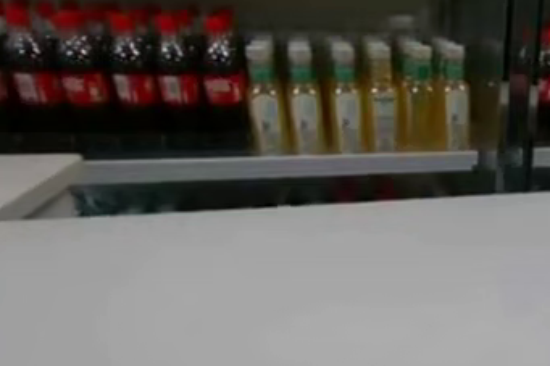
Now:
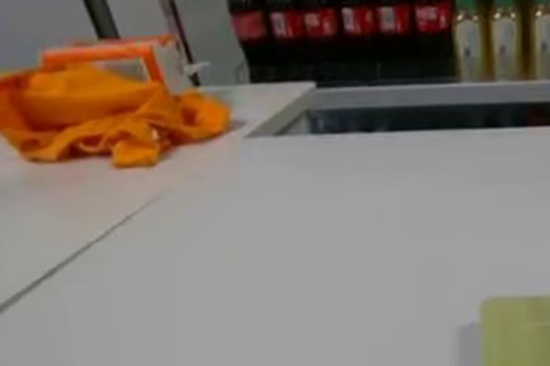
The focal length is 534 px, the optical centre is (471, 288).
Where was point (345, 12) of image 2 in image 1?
[118, 78]
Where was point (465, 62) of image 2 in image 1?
[264, 135]
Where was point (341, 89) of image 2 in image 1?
[115, 162]
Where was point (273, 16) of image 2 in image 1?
[18, 78]
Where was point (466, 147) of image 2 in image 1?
[276, 225]
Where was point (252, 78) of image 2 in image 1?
out of view
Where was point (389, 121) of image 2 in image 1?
[178, 196]
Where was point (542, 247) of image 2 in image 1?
[372, 327]
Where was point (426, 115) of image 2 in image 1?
[222, 189]
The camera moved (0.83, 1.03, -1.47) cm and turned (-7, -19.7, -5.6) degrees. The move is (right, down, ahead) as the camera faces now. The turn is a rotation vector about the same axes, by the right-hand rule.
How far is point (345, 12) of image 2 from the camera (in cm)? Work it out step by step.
Match in image 1: (118, 78)
Lens distortion: small
Without the rotation = (118, 78) rotated by (7, 19.7, 5.6) degrees = (350, 12)
Disparity in x = 350 - 345 = 5 px, too small to triangulate
Estimated depth ≈ 99.4 cm
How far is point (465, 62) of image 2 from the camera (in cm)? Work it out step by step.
Match in image 1: (264, 135)
Lens distortion: small
Without the rotation = (264, 135) rotated by (7, 19.7, 5.6) degrees = (471, 63)
Disparity in x = 471 - 465 = 6 px, too small to triangulate
Estimated depth ≈ 102.8 cm
